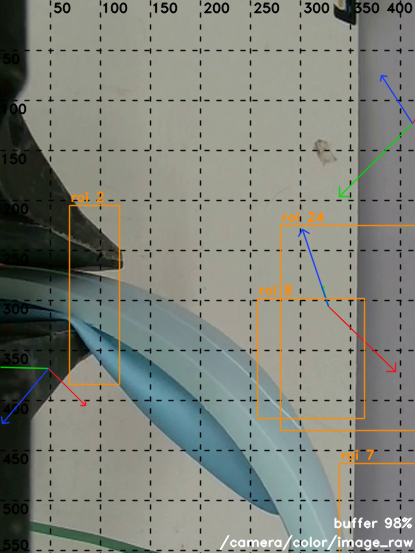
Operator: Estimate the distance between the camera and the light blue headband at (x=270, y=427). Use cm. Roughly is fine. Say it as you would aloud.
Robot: eleven centimetres
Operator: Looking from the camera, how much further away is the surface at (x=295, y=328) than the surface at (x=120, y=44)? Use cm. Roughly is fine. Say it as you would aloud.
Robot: eight centimetres
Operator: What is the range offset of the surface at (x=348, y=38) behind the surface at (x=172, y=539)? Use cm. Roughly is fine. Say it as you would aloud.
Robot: seventeen centimetres
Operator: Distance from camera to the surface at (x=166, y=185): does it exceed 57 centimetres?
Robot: nope
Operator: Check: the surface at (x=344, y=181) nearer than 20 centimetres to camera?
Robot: nope
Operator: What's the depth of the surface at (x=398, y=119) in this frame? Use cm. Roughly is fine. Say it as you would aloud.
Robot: fifty-six centimetres
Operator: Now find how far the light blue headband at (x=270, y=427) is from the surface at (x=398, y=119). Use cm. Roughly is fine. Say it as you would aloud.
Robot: fifty-two centimetres
